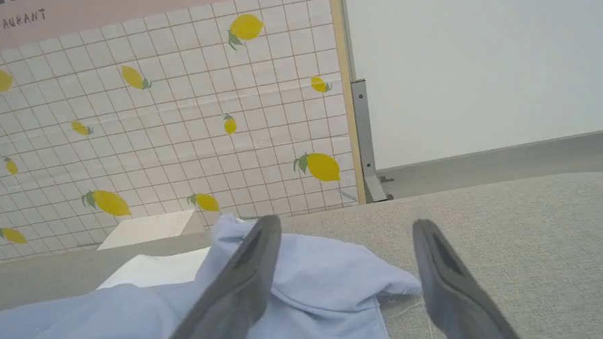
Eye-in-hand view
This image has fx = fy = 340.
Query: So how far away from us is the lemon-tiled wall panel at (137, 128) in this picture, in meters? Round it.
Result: 0.81 meters
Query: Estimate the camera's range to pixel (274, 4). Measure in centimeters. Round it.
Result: 69 centimeters
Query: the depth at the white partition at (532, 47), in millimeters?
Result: 857 millimeters
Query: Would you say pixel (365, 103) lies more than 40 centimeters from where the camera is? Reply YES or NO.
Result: YES
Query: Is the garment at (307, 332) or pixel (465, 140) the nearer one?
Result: the garment at (307, 332)
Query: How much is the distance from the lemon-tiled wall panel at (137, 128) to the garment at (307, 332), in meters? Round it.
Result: 0.72 meters
